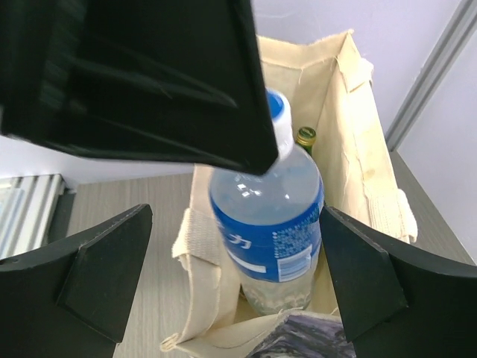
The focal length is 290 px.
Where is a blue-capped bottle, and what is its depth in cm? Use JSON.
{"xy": [267, 214], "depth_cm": 13.4}
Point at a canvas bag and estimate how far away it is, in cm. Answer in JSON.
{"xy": [323, 76], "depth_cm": 39.6}
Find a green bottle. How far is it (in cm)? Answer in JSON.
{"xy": [307, 134], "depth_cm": 42.1}
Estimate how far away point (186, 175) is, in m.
0.602
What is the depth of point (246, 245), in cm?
14.6
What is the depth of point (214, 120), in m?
0.091
